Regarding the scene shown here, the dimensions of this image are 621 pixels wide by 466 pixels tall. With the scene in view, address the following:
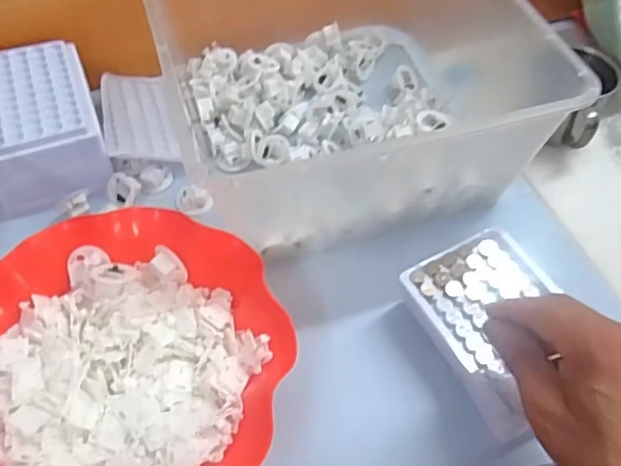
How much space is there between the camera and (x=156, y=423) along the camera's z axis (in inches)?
14.66

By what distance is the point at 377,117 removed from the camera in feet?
1.803

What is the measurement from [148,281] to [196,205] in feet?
0.335

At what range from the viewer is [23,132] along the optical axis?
472mm

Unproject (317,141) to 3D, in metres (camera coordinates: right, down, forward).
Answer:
(0.006, -0.088, 0.561)

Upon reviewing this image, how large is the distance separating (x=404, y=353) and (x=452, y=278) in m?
0.067

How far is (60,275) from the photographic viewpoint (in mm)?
437

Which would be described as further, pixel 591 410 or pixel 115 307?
pixel 115 307

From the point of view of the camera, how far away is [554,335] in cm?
31.8

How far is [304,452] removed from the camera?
410 millimetres

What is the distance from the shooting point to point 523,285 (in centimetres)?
44.1

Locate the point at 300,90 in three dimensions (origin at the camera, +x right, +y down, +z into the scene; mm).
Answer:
(-11, -144, 588)

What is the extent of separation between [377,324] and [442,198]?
12.4 centimetres

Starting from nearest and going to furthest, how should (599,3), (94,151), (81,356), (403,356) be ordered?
(81,356) < (403,356) < (94,151) < (599,3)

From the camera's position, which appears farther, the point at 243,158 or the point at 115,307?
the point at 243,158

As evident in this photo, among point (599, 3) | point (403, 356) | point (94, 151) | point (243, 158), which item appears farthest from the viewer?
point (599, 3)

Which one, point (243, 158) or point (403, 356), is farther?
point (243, 158)

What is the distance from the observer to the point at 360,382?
43.2 centimetres

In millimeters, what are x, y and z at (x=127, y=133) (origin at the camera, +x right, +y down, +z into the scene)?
(-168, -91, 532)

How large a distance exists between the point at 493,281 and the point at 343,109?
8.91 inches

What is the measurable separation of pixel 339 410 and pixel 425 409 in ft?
0.203

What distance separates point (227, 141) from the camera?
0.553 metres

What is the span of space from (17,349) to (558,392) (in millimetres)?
339
